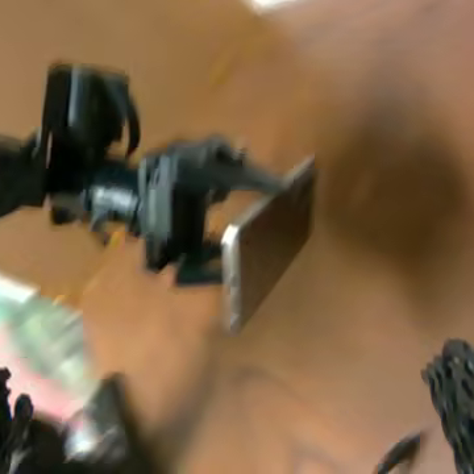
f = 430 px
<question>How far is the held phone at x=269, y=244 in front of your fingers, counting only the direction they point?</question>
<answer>19.6 cm.</answer>
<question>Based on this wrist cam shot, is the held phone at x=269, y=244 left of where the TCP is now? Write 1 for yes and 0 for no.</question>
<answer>0</answer>
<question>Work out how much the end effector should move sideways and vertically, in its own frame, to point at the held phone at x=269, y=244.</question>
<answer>Right: 4.3 cm, then down: 5.8 cm.</answer>
